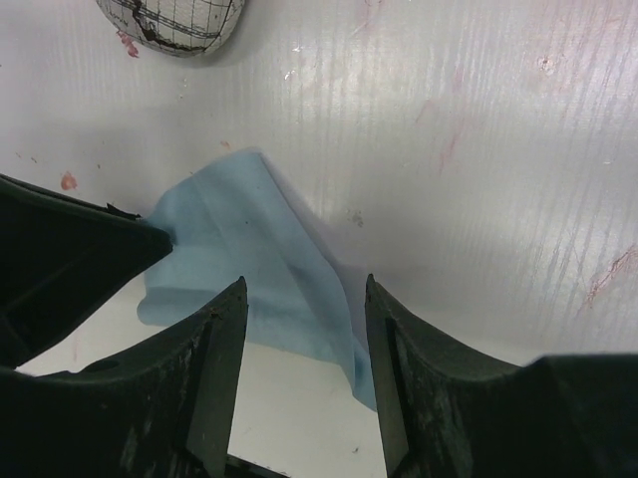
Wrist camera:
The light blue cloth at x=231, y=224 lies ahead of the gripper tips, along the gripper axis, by 50 mm.
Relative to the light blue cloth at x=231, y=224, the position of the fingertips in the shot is lower.
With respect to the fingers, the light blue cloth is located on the left.
